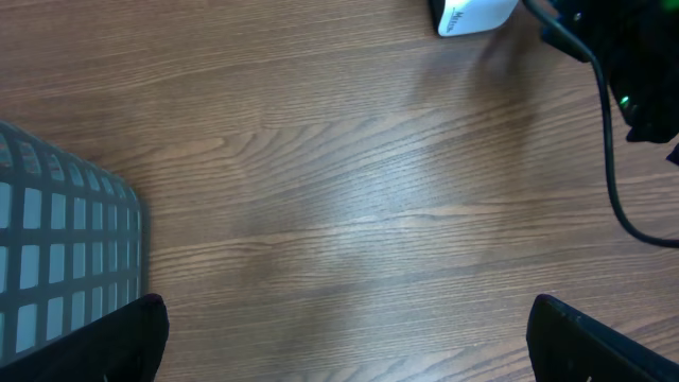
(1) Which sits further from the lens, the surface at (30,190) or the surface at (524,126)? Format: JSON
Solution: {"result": "surface at (524,126)"}
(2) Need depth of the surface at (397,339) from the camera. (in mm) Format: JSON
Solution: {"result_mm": 385}
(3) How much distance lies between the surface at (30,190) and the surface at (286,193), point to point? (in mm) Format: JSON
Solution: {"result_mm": 233}
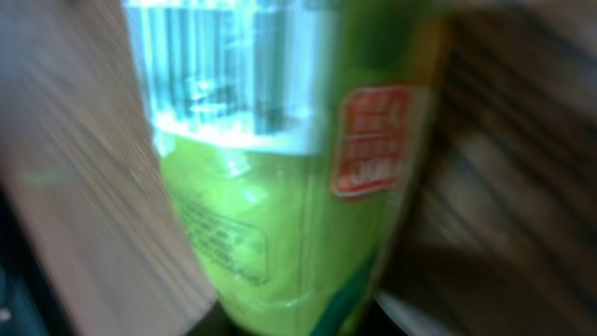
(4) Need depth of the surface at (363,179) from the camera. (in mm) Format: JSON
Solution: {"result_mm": 68}
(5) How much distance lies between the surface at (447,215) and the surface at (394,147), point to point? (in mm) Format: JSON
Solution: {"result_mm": 25}
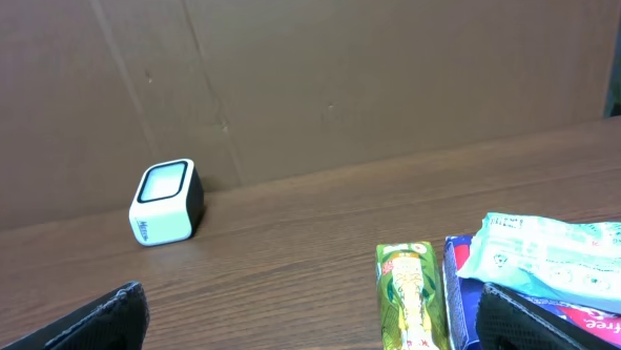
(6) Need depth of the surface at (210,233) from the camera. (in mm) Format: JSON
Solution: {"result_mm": 511}
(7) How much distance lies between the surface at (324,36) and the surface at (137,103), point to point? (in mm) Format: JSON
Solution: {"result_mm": 350}
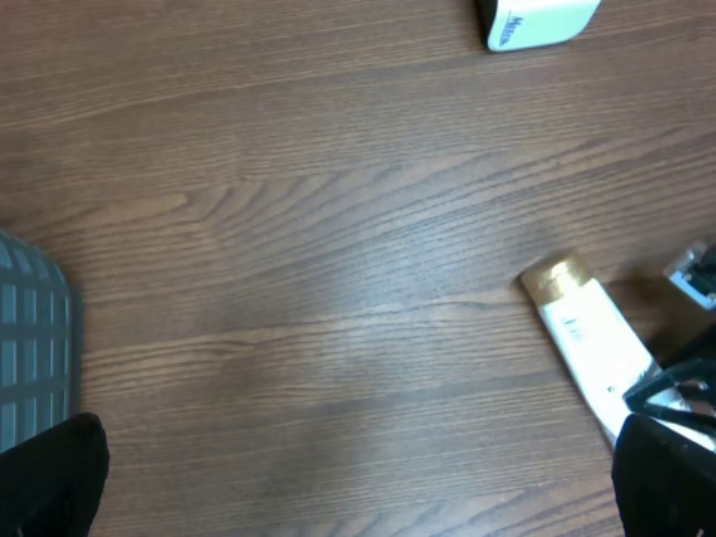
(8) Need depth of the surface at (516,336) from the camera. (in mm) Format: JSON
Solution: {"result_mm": 403}
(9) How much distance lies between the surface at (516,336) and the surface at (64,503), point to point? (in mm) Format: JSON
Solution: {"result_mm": 369}
